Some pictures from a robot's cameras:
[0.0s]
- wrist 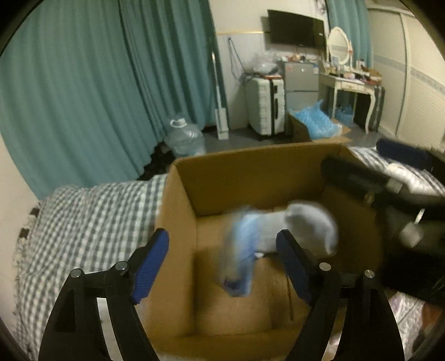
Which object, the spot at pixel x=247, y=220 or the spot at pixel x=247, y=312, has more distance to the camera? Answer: spot at pixel x=247, y=220
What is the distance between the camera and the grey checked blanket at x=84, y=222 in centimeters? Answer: 26.8
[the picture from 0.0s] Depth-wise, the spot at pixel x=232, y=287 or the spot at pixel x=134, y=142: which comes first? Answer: spot at pixel x=232, y=287
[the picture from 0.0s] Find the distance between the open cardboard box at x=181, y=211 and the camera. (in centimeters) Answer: 17.7
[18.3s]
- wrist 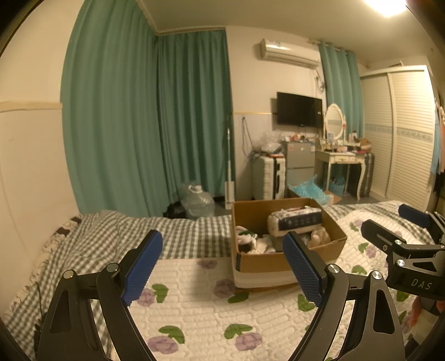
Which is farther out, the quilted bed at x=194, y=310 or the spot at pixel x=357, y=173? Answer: spot at pixel x=357, y=173
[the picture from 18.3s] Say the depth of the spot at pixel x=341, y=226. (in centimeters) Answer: 37.8
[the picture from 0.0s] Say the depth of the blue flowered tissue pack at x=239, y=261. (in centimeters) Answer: 16.5
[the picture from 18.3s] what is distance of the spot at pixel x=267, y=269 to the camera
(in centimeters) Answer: 22.3
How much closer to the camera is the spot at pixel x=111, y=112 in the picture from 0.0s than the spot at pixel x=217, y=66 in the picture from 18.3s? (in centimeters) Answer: 76.8
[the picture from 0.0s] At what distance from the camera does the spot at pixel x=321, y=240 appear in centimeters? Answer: 14.4
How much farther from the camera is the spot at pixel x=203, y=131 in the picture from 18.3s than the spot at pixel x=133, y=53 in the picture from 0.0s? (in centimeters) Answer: 79.7
